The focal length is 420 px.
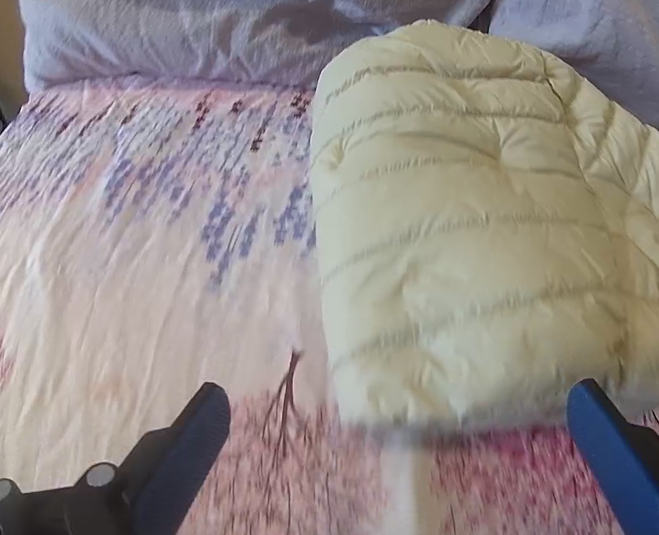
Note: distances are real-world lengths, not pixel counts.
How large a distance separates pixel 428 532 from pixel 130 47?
1.611 feet

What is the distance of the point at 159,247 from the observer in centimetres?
29.5

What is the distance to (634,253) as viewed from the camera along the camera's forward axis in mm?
210

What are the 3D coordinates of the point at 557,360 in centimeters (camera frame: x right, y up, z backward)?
(10.1, -4.3, -16.6)

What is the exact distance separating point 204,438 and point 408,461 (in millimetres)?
159

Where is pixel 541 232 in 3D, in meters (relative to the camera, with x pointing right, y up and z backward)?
(0.109, 0.019, -0.196)

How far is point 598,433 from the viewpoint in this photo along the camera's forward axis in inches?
3.25

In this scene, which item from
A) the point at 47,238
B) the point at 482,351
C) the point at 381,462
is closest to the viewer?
the point at 482,351

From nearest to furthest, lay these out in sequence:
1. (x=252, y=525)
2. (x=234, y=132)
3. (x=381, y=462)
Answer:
(x=252, y=525), (x=381, y=462), (x=234, y=132)

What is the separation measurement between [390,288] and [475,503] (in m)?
0.138

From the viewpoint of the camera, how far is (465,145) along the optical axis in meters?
0.233

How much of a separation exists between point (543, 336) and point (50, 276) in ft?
1.089

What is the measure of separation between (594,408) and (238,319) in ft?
0.725

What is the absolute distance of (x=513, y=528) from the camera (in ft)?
0.643

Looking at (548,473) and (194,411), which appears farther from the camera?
(548,473)

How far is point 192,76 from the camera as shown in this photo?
407 millimetres

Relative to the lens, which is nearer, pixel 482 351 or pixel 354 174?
pixel 482 351

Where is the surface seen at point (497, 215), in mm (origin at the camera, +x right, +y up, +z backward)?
(86, 28, -204)

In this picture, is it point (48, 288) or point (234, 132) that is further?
point (234, 132)

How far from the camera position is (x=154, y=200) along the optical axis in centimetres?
32.0

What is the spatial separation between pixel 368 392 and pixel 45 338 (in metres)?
0.229

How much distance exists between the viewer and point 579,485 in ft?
0.686

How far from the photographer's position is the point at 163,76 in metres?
0.413
